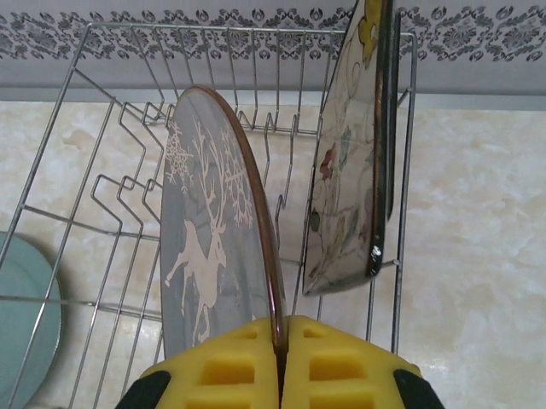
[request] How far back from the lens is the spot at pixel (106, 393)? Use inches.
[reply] The depth is 13.7 in.
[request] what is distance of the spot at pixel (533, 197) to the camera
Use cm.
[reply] That's 36.2 cm.
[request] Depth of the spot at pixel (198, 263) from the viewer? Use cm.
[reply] The spot at pixel (198, 263) sits about 18.0 cm away.
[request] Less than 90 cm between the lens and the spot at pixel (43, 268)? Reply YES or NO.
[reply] YES
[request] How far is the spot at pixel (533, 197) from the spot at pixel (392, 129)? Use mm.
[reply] Looks like 315 mm.
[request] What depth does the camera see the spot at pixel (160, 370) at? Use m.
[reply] The depth is 0.063 m.
